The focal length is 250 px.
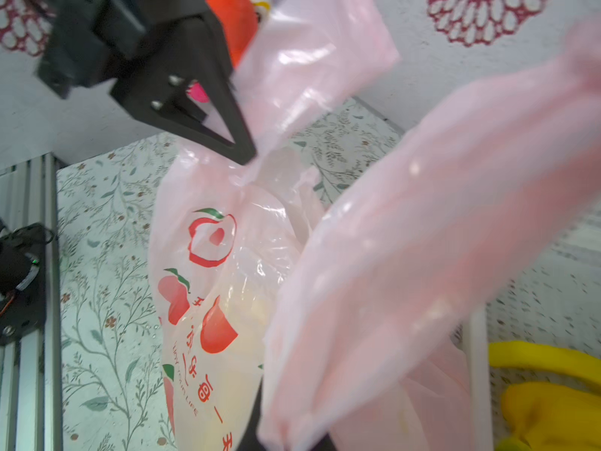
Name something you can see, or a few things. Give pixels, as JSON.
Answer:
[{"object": "handle", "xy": [435, 234]}]

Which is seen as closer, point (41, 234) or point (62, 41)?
point (62, 41)

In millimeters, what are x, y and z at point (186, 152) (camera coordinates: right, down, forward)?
(-81, -48, 172)

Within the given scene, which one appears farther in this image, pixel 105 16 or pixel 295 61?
pixel 295 61

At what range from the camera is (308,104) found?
0.16 m

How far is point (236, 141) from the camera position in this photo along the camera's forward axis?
0.507ft

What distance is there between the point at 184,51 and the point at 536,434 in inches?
15.55

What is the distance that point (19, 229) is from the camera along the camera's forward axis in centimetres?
41.7

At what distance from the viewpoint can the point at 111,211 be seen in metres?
0.46

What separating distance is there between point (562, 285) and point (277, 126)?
47.5 centimetres

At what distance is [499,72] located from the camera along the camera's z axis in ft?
1.40

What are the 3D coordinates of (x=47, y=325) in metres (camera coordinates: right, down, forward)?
(-0.372, 0.137, 0.349)

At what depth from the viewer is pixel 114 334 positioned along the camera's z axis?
34.5 centimetres

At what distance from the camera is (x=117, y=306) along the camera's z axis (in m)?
0.37

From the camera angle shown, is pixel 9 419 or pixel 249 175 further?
pixel 9 419

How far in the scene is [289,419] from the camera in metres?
0.07

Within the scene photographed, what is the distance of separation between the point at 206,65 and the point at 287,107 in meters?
0.06

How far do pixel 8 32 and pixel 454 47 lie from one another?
793 millimetres
